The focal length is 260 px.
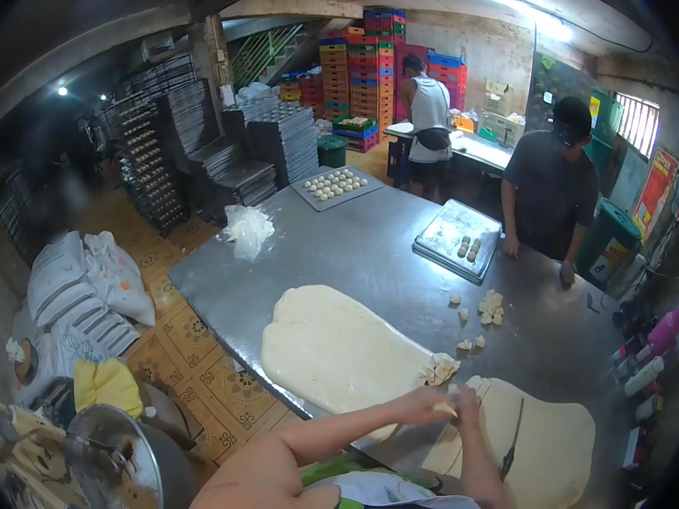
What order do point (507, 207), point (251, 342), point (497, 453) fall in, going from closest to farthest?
point (497, 453), point (251, 342), point (507, 207)

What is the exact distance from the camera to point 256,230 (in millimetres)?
1152

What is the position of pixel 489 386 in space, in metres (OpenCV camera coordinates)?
(0.464, 0.397, 0.626)

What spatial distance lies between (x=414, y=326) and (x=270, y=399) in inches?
42.97

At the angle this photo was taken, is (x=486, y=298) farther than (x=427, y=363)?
Yes

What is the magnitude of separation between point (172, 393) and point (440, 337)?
172.4 centimetres

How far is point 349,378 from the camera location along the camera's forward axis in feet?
2.283

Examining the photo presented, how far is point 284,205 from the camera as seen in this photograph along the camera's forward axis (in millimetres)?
1333

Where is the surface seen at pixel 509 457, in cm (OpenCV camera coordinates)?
(50.1, 57.7, 45.2)

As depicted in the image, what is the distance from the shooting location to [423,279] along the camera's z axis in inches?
39.03

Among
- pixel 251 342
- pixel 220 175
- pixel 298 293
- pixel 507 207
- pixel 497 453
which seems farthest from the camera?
pixel 220 175

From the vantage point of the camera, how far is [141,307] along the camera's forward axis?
5.192 feet

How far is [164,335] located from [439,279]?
1972 millimetres

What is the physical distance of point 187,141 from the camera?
77.16 inches

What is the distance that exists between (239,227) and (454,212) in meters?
1.070

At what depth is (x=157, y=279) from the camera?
211.4 centimetres

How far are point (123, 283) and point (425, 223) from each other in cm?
221.0

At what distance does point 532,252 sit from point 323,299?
101.4 cm

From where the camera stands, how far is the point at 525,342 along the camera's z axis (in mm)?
768

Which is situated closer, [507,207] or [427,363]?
[427,363]

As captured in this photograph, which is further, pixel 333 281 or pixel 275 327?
pixel 333 281

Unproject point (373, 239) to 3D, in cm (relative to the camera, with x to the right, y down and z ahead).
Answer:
(15.0, -6.6, 114.9)

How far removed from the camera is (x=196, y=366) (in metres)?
1.519
